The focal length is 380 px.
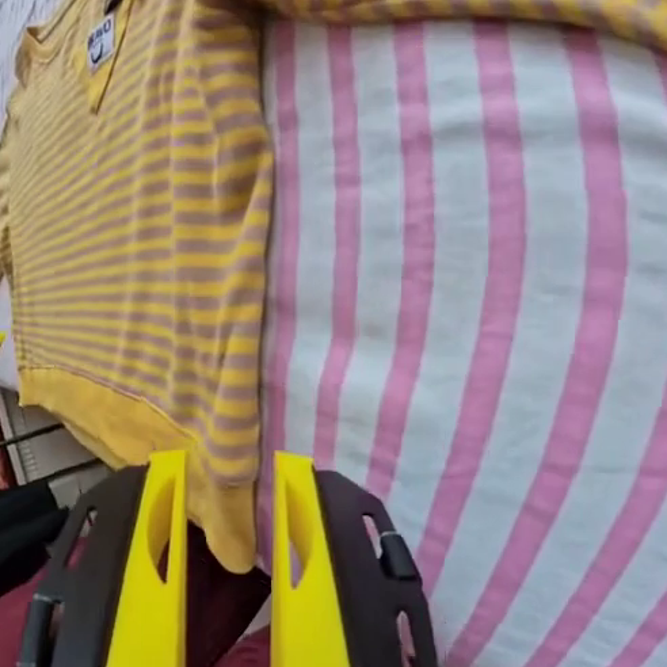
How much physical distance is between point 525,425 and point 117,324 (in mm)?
371

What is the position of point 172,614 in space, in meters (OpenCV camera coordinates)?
(-0.028, 0.050, 0.052)

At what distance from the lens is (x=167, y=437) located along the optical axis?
0.306 meters

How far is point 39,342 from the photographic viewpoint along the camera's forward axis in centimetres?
54.0

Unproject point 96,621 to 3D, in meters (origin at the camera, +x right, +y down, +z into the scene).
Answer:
(-0.042, 0.050, 0.045)

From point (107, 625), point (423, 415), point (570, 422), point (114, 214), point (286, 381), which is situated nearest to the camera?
point (107, 625)

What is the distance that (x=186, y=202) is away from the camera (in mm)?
242

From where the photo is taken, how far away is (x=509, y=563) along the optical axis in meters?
0.157

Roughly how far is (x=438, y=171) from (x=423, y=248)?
0.121 feet

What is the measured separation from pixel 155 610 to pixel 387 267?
176 millimetres

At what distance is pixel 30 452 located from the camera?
1432 millimetres

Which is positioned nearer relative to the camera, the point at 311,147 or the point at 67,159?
the point at 311,147

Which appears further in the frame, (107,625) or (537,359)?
(537,359)

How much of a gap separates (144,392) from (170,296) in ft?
0.350

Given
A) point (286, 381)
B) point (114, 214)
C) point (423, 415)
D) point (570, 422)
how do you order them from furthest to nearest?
point (114, 214), point (286, 381), point (423, 415), point (570, 422)

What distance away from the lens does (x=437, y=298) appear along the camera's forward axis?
18.1cm

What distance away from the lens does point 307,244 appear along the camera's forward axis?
0.735 ft

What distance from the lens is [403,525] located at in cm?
18.9

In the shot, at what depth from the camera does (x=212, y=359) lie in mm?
256

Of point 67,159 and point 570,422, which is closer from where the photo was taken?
point 570,422

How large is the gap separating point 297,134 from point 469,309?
5.44 inches

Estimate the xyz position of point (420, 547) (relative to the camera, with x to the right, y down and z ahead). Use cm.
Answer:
(5.2, 10.8, 18.3)

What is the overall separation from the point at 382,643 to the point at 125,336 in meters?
0.368
